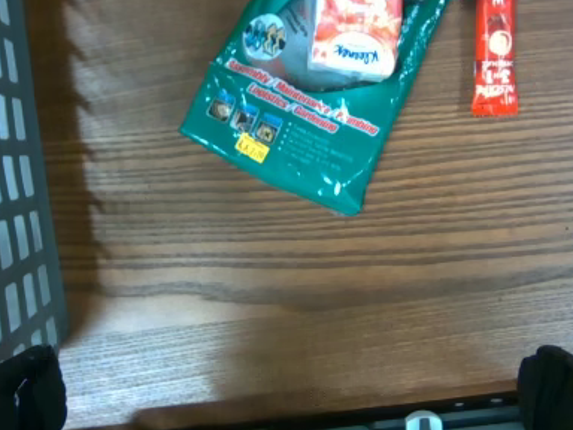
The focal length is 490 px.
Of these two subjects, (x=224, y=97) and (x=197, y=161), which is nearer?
(x=224, y=97)

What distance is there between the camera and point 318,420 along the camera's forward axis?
386mm

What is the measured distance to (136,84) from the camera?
35.2cm

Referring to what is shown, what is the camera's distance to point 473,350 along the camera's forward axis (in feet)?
1.232

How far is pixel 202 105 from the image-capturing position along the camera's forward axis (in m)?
0.327

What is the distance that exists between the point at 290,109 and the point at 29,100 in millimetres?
180

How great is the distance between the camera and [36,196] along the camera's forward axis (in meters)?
0.331

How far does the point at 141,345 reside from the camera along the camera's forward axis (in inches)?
14.96

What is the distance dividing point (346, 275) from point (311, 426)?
0.116 meters

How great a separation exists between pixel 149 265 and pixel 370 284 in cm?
16.8

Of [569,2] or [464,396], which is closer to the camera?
[569,2]

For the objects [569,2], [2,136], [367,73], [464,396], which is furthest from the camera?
[464,396]

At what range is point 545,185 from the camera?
14.05 inches

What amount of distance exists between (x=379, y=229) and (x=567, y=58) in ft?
0.609

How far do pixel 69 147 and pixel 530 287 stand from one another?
36.4 centimetres

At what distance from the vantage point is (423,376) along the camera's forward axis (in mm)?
379

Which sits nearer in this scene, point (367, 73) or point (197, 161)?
point (367, 73)

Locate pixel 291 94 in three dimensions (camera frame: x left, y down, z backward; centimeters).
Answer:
(-0.4, -8.2, -32.7)

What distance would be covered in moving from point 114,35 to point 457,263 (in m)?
0.305

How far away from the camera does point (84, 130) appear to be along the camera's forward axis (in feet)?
1.174

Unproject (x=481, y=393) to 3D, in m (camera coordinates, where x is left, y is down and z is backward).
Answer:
(-0.154, 0.140, -0.380)

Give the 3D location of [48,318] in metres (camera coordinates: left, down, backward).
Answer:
(0.156, 0.068, -0.322)

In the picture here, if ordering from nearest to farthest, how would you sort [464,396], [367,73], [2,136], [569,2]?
[2,136], [367,73], [569,2], [464,396]
